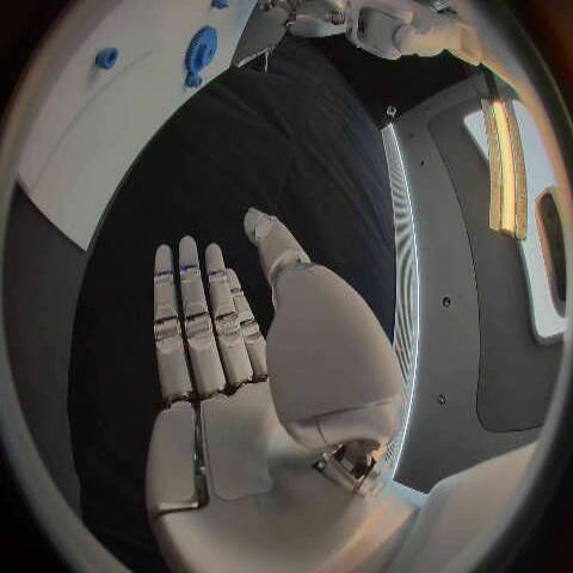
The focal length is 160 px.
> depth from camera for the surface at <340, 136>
105.8cm
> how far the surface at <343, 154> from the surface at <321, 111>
32.9cm
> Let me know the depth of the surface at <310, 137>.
84.0cm
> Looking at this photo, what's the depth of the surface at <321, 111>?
94.6cm
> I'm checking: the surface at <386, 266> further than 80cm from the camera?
yes
